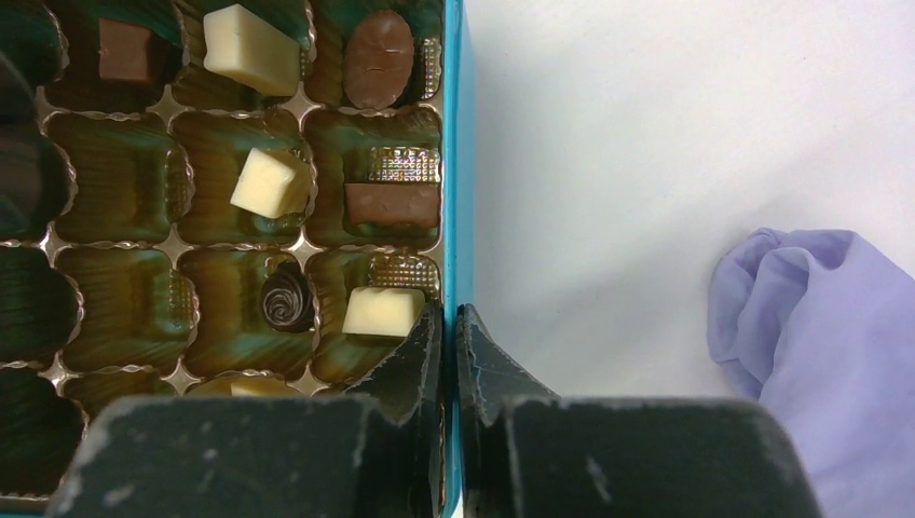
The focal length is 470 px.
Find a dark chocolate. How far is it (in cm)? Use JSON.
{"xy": [287, 308], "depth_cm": 16.6}
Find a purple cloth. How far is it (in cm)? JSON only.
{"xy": [811, 297], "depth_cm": 15.0}
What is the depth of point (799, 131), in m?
0.210
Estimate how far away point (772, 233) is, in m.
0.202
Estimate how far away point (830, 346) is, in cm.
14.7
